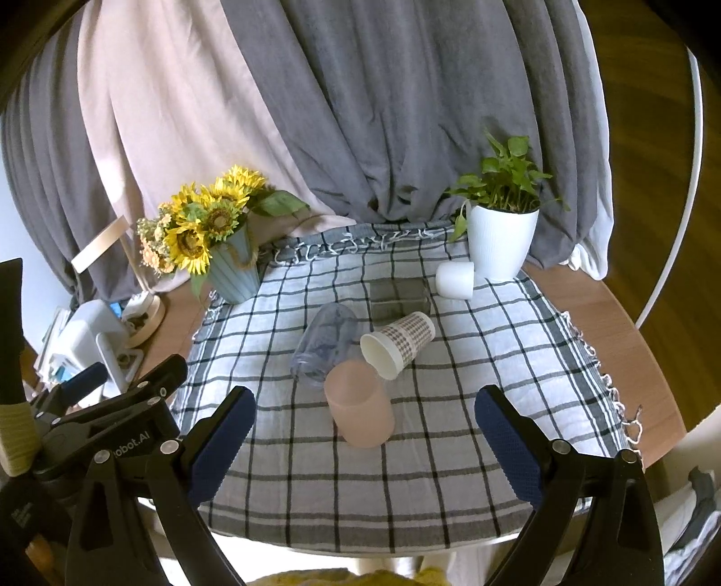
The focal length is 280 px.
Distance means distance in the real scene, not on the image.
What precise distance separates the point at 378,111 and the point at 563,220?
0.445 m

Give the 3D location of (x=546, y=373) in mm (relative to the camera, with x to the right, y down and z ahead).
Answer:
(279, 107, 342)

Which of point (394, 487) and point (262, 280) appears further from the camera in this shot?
point (262, 280)

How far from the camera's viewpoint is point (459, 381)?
0.369 metres

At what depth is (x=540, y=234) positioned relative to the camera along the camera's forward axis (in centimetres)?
51.7

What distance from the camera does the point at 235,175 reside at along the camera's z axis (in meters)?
0.474

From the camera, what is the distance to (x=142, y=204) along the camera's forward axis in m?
0.565

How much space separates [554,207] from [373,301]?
439mm

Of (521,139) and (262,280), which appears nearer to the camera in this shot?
(521,139)

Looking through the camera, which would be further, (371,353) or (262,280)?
(262,280)

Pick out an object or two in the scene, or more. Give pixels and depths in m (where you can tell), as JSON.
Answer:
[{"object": "cloth", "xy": [405, 450], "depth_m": 0.307}, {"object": "bottle", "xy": [325, 345], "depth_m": 0.398}, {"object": "pale blue ribbed vase", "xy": [236, 275], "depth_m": 0.537}, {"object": "paper cup", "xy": [399, 345], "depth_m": 0.362}, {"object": "brown wood-grain table", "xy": [631, 343]}]

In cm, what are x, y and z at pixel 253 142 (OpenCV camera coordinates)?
(-25.0, -37.0, 52.7)

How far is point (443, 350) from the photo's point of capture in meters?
0.414

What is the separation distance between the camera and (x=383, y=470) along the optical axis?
0.957ft

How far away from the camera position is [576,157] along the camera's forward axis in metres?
0.360

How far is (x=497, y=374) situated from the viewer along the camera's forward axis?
363 millimetres

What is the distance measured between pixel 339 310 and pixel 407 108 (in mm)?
413

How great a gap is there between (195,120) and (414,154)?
1.709 ft
